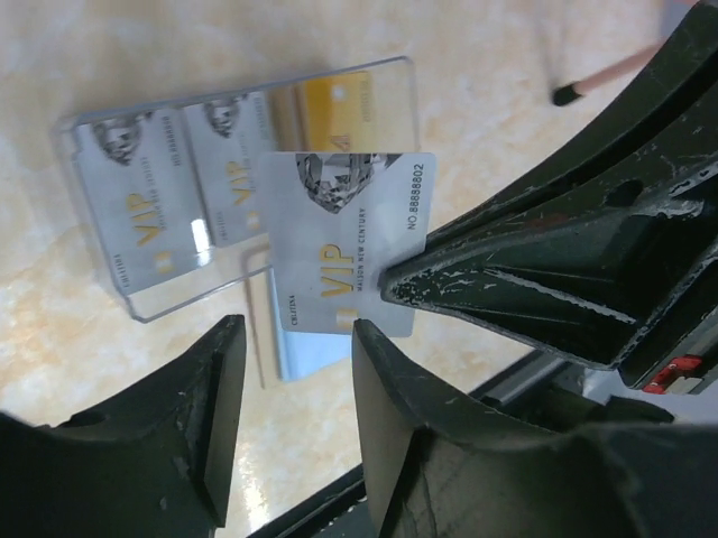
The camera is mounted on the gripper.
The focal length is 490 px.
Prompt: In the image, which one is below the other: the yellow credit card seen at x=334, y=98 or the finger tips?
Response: The finger tips

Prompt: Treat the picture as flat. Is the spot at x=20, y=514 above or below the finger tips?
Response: Below

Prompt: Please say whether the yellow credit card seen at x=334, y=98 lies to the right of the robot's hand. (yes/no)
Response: Yes

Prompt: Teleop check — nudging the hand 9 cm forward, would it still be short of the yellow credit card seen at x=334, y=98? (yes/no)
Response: Yes

